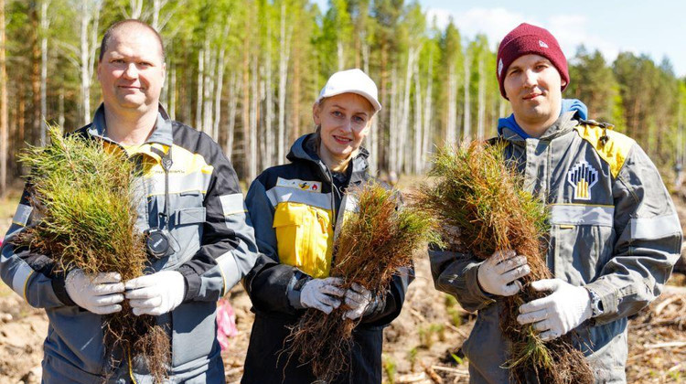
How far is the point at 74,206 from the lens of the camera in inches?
84.7

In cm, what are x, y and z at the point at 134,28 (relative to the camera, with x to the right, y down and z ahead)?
(-105, -83, 250)

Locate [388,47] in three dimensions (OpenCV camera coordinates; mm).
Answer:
(2957, -9470, 32281)

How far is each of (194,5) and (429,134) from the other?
24.4 meters

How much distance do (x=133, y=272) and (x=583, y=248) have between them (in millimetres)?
2155

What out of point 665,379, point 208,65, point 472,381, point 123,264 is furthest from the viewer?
point 208,65

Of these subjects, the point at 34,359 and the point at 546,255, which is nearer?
the point at 546,255

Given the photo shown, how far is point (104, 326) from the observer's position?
90.2 inches

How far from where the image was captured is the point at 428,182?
2.66 meters

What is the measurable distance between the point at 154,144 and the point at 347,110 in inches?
41.3

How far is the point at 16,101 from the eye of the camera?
1185 inches

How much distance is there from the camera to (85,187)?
2262mm

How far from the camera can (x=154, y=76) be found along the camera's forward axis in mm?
2521

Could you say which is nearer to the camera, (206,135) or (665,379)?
(206,135)

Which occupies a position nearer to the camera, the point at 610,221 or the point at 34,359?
the point at 610,221

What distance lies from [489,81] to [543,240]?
42581 mm

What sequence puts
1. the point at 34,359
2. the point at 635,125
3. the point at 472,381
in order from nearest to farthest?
the point at 472,381 < the point at 34,359 < the point at 635,125

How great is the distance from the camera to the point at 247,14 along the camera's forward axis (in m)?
26.1

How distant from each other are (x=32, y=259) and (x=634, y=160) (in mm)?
2930

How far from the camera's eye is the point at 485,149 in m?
2.56

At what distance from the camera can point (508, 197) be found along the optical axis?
2297 mm

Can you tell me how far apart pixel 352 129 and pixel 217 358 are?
1.45 metres

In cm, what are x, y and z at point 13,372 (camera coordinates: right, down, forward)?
(-320, 175, 480)
